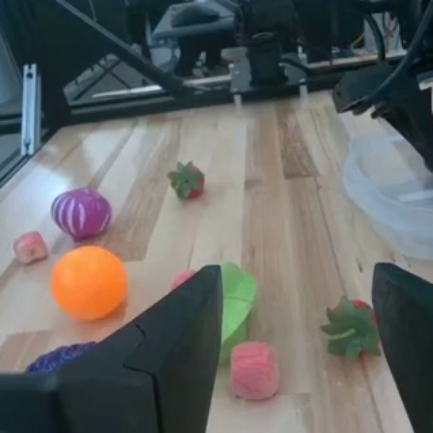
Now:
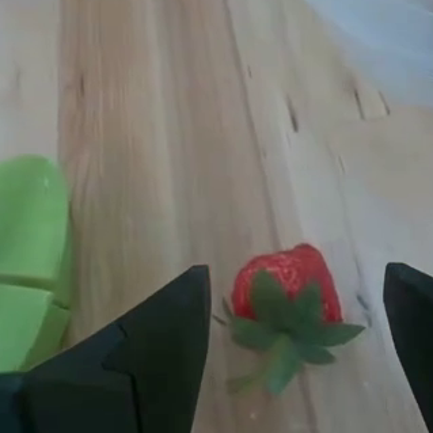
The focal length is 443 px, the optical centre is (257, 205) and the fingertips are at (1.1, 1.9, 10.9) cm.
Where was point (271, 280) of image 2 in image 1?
[348, 302]
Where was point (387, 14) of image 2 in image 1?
[401, 210]
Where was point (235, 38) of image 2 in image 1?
[330, 236]
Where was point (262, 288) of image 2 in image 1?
[341, 309]
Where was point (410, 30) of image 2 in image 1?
[412, 216]
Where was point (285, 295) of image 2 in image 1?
[355, 307]
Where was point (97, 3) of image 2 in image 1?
[261, 221]
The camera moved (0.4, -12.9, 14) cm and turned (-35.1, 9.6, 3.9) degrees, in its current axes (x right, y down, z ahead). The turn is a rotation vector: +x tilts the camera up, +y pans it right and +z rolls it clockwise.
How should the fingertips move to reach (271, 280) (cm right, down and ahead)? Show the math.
In image 1: (348, 302)
Lens distortion: small
Without the rotation = (348, 302) rotated by (35.1, -9.6, -3.9) degrees = (270, 15)
Disparity in y = 15 - 280 = -265 px
Pixels from centre = 15 - 205 = -190 px
Depth = (focal length * move down - pixels from centre * move ahead) / disparity = (443 * (-12.9) - (-190) * 14) / (-265) = (-5714.7 - (-2660)) / (-265) = -3054.7 / (-265) = 11.5 cm
Right of the camera = (x - centre x) * depth / focal length = (271 - 257) * 11.5 / 443 = 0.4 cm
Down from the camera = (y - centre y) * depth / focal length = (280 - 205) * 11.5 / 443 = 1.9 cm
From the fingertips = (right, down, depth) - fingertips = (0.4, 1.9, 11.5) - (1.1, 1.9, 10.9) = (-0.7, 0.0, 0.6) cm
Is that point where the fingertips would close? maybe
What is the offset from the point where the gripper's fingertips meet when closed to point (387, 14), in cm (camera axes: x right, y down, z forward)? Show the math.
In image 1: (401, 210)
Lens distortion: small
Without the rotation = (401, 210) rotated by (35.1, -9.6, -3.9) degrees = (331, -102)
Disparity in y = -102 - 14 = -116 px
Pixels from centre = -102 - 205 = -307 px
Depth = (focal length * move down - pixels from centre * move ahead) / disparity = (443 * (-12.9) - (-307) * 14) / (-116) = (-5714.7 - (-4298)) / (-116) = -1416.7 / (-116) = 12.2 cm
Right of the camera = (x - centre x) * depth / focal length = (387 - 257) * 12.2 / 443 = 3.6 cm
Down from the camera = (y - centre y) * depth / focal length = (14 - 205) * 12.2 / 443 = -5.3 cm
From the fingertips = (right, down, depth) - fingertips = (3.6, -5.3, 12.2) - (1.1, 1.9, 10.9) = (2.5, -7.2, 1.3) cm
Is that point where the fingertips would close? no
